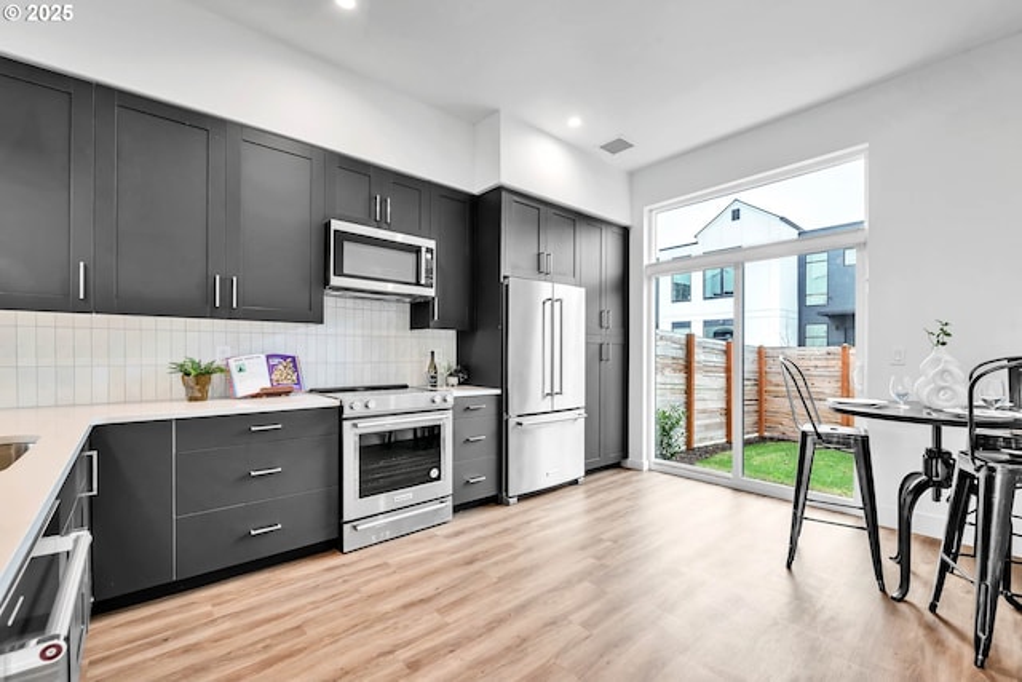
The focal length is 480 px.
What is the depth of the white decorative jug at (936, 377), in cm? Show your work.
Opposite edges: (939, 346), (939, 408)
Real span ≈ 32.3 cm
Apparent span = 408 − 346 = 62 px
Depth = focal length × real span ÷ apparent span = 480 × 32.3 ÷ 62 = 250.1 cm
